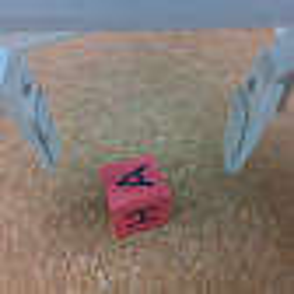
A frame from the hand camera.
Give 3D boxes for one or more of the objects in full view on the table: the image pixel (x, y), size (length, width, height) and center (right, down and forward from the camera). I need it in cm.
1. red letter cube: [138, 194], [3.6, 3.5, 3.6], [-0.9, 3.2, 23.4] cm

